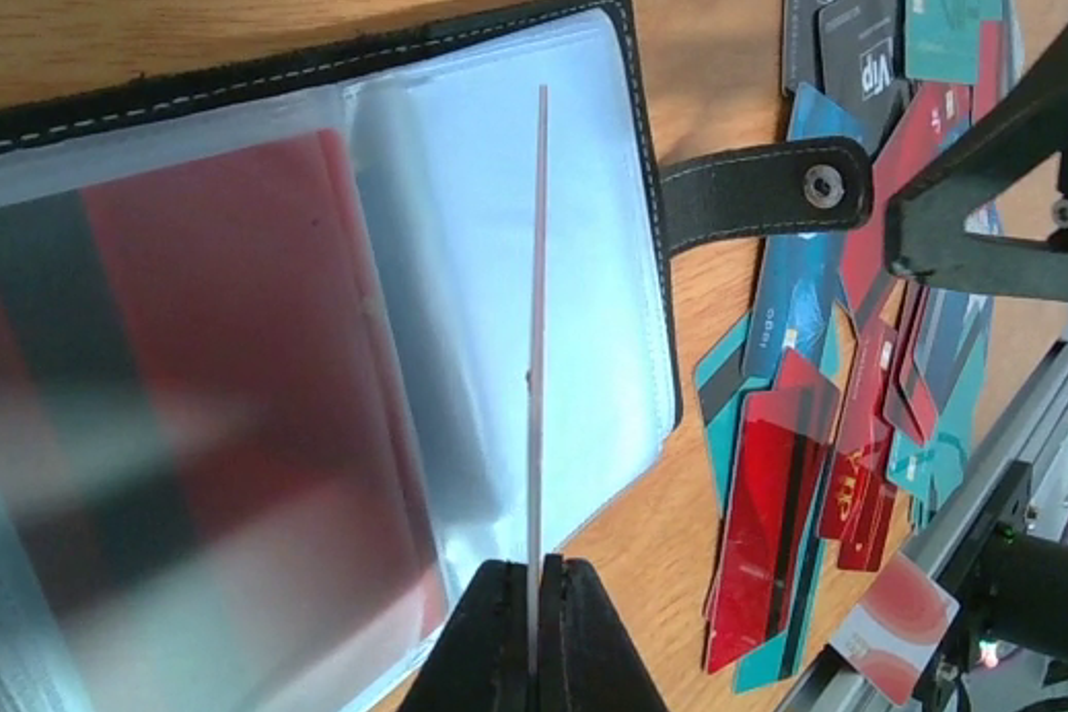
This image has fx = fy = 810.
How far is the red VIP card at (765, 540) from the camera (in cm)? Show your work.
Real size ≈ 9.5 cm
Edge pixels: (747, 651), (798, 355)
Apparent size = √((798 − 747)² + (651 − 355)²) = 300 px
Distance = focal length × real size / apparent size = 810 × 9.5 / 300 = 25.6 cm
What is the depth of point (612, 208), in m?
0.162
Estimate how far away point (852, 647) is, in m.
0.353
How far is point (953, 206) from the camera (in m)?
0.141
